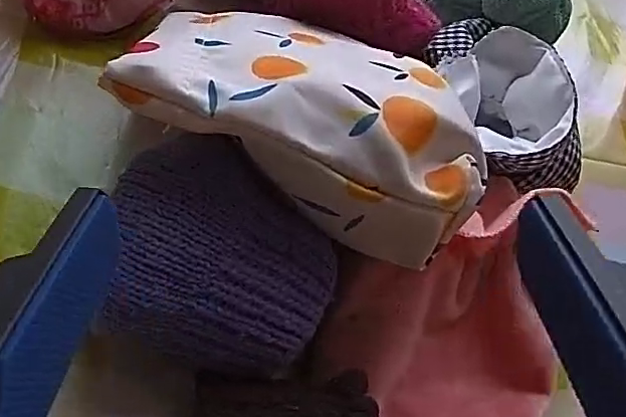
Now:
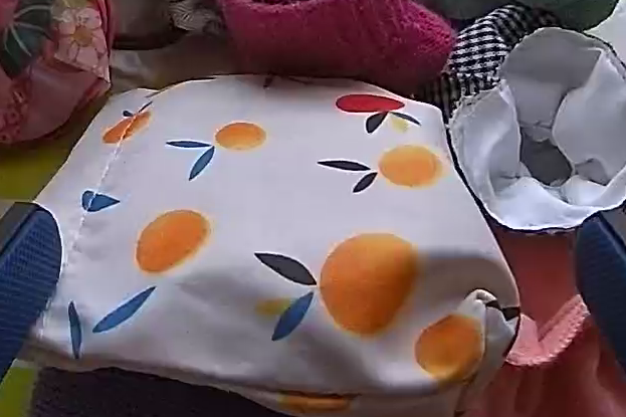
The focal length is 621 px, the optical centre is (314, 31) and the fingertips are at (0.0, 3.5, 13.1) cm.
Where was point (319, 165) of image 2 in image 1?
[370, 63]
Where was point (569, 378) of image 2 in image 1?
[497, 279]
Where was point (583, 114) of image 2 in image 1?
[527, 91]
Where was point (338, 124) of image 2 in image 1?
[362, 46]
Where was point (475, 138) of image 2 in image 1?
[455, 81]
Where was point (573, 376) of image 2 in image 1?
[501, 276]
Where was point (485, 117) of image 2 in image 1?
[461, 71]
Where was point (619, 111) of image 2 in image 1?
[554, 91]
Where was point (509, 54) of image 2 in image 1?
[477, 44]
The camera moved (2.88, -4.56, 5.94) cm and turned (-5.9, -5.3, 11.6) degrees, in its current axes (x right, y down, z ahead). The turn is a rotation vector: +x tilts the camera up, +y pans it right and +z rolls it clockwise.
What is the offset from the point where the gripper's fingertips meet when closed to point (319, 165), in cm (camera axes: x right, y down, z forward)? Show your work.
In image 1: (370, 63)
Lens distortion: small
With the camera's turn undone = (370, 63) rotated by (5.9, 5.3, -11.6) degrees = (427, -19)
Disparity in y = -19 - 165 = -184 px
Pixels from centre = -19 - 31 = -50 px
Depth = (focal length * move down - pixels from centre * move ahead) / disparity = (621 * (-4.56) - (-50) * 5.94) / (-184) = (-2831.76 - (-297)) / (-184) = -2534.76 / (-184) = 13.8 cm
Right of the camera = (x - centre x) * depth / focal length = (319 - 314) * 13.8 / 621 = 0.1 cm
Down from the camera = (y - centre y) * depth / focal length = (165 - 31) * 13.8 / 621 = 3.0 cm
From the fingertips = (right, down, depth) - fingertips = (0.1, 3.0, 13.8) - (0.0, 3.5, 13.1) = (0.1, -0.5, 0.7) cm
Between the fingers? maybe
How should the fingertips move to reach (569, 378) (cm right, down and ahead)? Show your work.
In image 1: (497, 279)
Lens distortion: too large to triangulate
Depth ≈ 14.1 cm
Right of the camera ≈ 7.0 cm
Down from the camera ≈ 9.6 cm
From the fingertips = (right, down, depth) - fingertips = (7.0, 9.6, 14.1) - (0.0, 3.5, 13.1) = (7.0, 6.1, 1.0) cm
Between the fingers? no
